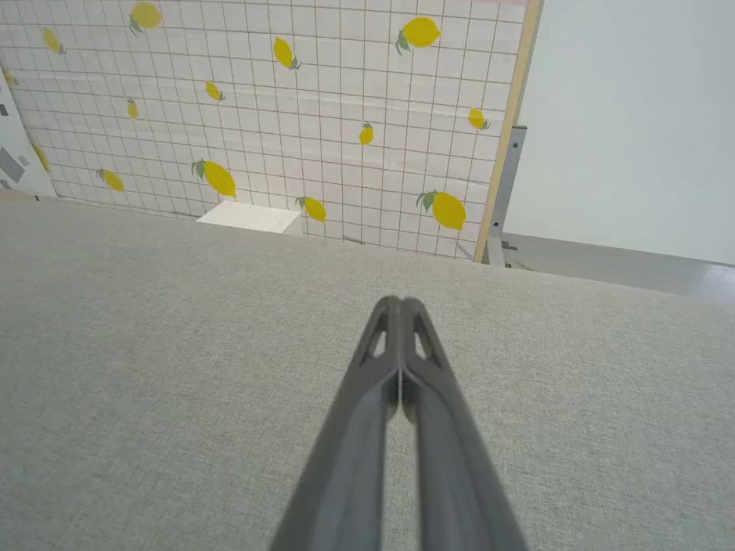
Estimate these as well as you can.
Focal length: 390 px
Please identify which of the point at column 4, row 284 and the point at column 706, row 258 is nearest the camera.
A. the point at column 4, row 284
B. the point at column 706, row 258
A.
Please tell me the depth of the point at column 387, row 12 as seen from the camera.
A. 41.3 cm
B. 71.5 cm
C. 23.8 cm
B.
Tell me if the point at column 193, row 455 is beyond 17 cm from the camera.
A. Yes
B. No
A.
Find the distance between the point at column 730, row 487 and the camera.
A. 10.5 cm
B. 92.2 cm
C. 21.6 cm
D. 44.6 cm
C.
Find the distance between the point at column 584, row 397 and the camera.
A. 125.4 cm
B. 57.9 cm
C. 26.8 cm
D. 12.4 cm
C.
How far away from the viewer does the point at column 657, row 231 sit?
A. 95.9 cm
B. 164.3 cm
A.
